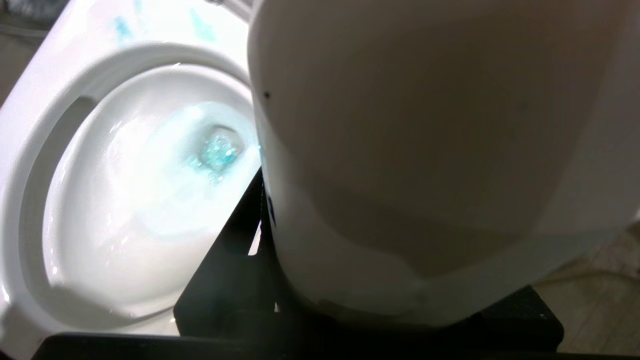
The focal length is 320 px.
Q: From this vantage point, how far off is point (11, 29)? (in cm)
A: 46.8 cm
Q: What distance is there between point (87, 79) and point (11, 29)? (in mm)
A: 224 mm
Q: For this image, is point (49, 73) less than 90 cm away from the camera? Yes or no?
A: yes
